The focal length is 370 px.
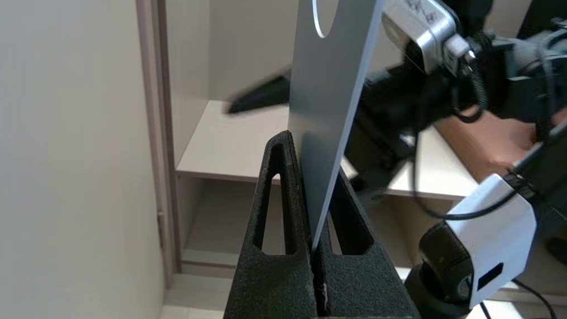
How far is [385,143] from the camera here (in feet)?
1.047

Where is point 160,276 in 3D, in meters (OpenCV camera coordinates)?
(-0.352, 0.331, 1.017)

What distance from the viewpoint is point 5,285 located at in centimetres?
36.8

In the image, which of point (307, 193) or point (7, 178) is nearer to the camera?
point (307, 193)

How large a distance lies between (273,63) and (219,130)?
325mm

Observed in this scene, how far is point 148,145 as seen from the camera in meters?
0.837

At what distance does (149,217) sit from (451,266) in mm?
693

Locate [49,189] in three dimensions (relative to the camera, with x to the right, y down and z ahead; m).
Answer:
(-0.295, 0.037, 0.442)

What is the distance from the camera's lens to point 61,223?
18.62 inches

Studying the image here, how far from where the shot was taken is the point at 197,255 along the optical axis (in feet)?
3.968

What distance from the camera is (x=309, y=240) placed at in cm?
9.0

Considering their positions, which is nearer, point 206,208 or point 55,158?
point 55,158

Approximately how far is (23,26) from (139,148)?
0.418m

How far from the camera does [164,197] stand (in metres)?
0.948

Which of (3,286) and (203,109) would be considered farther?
(203,109)

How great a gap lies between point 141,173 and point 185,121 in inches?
11.39

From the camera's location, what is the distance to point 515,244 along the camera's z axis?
411 millimetres
